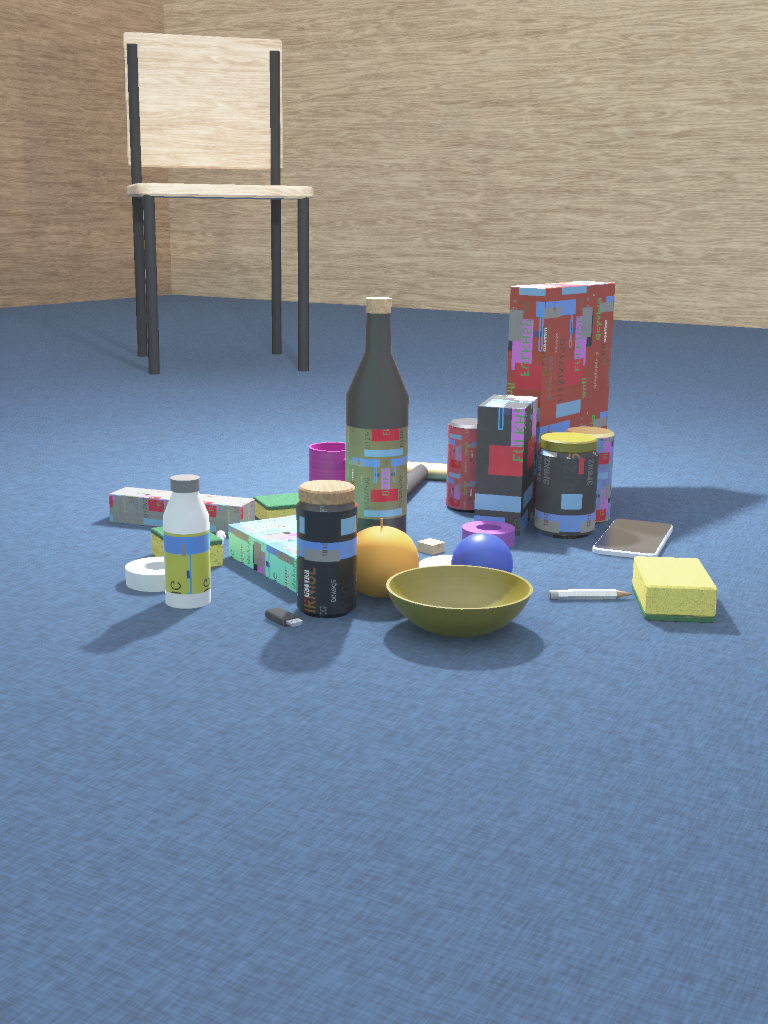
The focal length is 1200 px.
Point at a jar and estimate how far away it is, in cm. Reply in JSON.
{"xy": [566, 485], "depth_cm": 150.6}
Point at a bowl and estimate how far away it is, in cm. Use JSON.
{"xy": [459, 594], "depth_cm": 124.8}
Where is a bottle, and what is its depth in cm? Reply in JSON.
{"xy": [186, 545], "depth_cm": 122.5}
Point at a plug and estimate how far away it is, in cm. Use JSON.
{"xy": [283, 617], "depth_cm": 119.2}
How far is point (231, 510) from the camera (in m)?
1.518
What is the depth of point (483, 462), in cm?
153.1
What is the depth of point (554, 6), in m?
4.611
